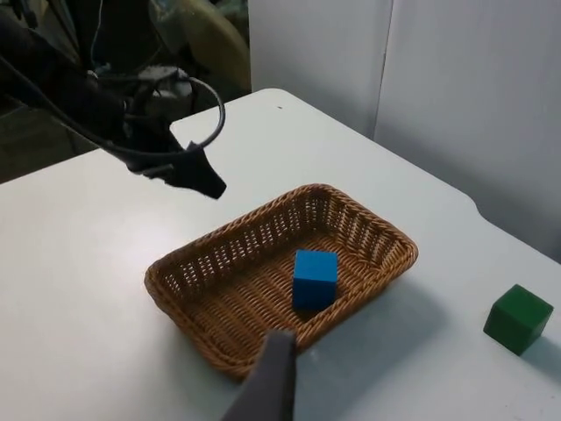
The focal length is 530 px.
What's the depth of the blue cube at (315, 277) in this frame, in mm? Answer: 623
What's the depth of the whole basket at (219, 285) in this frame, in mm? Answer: 685
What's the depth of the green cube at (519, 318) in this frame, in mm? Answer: 605
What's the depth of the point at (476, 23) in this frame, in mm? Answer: 772
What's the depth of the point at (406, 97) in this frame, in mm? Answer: 942
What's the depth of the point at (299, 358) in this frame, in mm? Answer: 618
